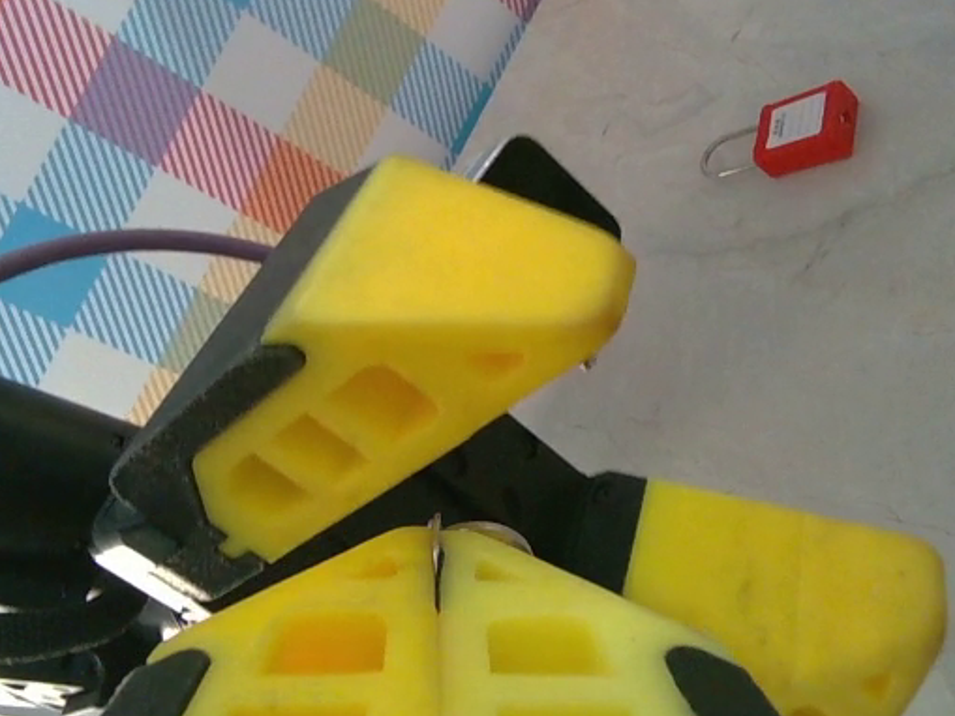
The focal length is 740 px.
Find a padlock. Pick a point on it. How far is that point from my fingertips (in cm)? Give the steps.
Where the fingertips would meet: pixel (436, 570), depth ≈ 9.3 cm
Padlock: pixel (805, 130), depth ≈ 38.5 cm
Forward = object depth − fingertip depth = 38.5 − 9.3 = 29.2 cm
Right of the fingertips ≈ 19.9 cm
Down from the fingertips ≈ -12.1 cm
Distance = √(forward² + right² + down²) = √(29.2² + 19.9² + (-12.1)²) = 37.4 cm
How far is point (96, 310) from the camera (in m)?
0.700
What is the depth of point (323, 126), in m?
0.766
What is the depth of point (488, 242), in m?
0.081
